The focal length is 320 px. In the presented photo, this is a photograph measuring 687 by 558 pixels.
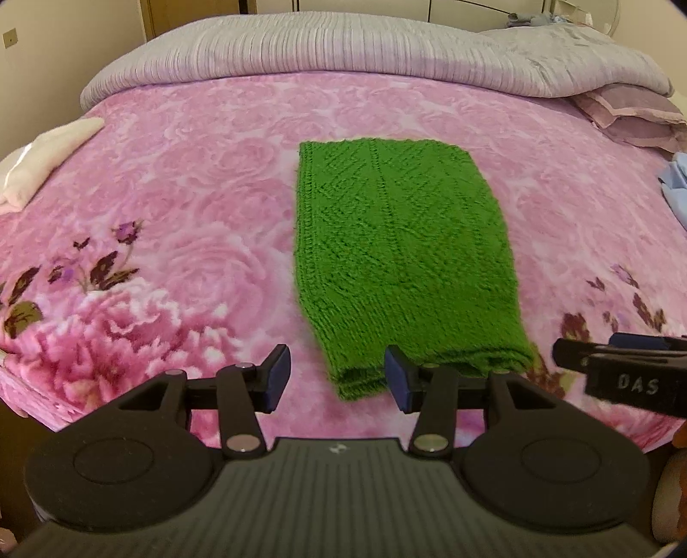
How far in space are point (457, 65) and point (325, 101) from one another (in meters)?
0.371

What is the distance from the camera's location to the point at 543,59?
24.49 inches

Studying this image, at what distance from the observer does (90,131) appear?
498 millimetres

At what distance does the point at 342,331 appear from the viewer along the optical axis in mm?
199

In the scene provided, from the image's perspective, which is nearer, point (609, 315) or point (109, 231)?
point (609, 315)

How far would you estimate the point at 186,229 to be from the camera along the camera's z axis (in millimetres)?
316

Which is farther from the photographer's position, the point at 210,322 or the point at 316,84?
the point at 316,84

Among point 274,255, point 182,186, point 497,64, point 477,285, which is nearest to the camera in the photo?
point 477,285

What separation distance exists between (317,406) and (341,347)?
0.051 metres

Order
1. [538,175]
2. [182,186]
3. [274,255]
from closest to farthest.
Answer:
[274,255] → [182,186] → [538,175]

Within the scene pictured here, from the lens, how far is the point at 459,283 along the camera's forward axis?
20.7 cm

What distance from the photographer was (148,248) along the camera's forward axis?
0.970 ft

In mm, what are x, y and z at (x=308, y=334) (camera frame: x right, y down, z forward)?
(-21, 43, 240)

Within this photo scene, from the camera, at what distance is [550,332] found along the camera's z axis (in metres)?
0.239

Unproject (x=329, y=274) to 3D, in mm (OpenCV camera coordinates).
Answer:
(-5, -2, 227)

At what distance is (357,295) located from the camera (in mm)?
212

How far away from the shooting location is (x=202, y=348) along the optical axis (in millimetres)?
228

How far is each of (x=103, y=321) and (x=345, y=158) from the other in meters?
0.285

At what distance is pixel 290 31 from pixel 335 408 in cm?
84.5

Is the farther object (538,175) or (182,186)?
(538,175)

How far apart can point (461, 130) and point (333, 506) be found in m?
0.596

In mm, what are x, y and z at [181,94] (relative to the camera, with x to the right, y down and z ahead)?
(-380, -445, 631)

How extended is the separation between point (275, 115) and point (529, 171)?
0.442 meters
